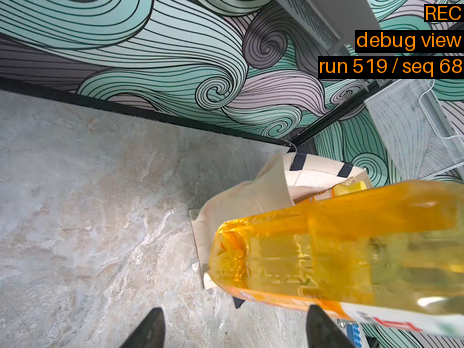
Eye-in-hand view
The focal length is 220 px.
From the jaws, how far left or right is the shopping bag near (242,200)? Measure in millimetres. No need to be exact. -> 10 right
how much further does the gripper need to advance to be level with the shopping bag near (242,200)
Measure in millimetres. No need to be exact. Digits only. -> 221
